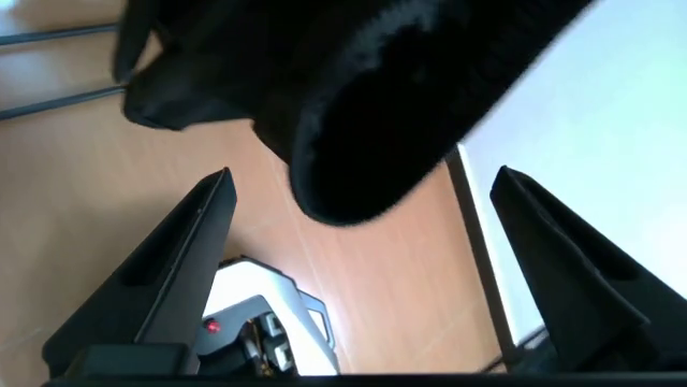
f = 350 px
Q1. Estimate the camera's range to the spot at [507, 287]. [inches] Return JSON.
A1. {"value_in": 67.4}

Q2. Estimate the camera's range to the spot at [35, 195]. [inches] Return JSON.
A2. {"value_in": 34.9}

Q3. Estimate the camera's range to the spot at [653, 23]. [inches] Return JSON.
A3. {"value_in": 38.0}

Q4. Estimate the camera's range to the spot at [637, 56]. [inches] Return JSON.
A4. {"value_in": 39.9}

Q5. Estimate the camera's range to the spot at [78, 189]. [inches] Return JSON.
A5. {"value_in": 36.8}

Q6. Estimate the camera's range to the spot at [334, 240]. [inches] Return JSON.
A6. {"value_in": 53.4}

